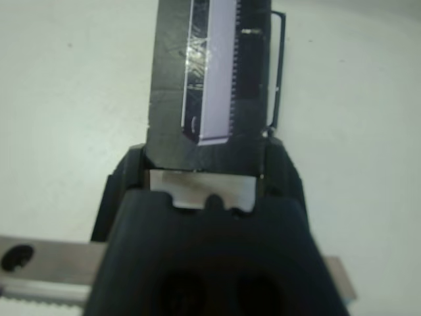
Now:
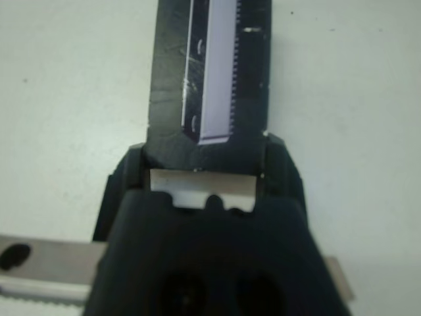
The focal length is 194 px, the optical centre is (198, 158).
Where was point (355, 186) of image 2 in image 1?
[341, 193]
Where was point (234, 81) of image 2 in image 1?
moved
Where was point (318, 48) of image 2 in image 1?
[318, 80]
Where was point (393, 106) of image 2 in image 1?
[375, 134]
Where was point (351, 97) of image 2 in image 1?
[342, 122]
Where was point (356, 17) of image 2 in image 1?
[350, 62]
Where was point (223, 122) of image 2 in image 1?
moved
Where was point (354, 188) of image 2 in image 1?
[341, 194]
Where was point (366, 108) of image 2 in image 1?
[354, 132]
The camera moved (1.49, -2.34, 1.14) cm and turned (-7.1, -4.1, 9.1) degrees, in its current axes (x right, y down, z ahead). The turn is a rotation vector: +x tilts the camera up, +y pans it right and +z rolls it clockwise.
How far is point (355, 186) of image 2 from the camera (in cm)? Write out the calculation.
In image 1: (341, 193)
Lens distortion: small
With the camera's turn undone = (341, 193) rotated by (7.1, 4.1, -9.1) degrees = (364, 145)
Parallax in y = 145 - 186 = -41 px
Pixels from centre = 145 - 158 = -13 px
Depth = (focal length * move down - pixels from centre * move ahead) / parallax = (194 * (-2.34) - (-13) * 1.14) / (-41) = (-453.96 - (-14.82)) / (-41) = -439.14 / (-41) = 10.7 cm
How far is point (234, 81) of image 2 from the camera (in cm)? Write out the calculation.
In image 1: it moved, so can't triangulate
Depth by eye ~ 9.2 cm
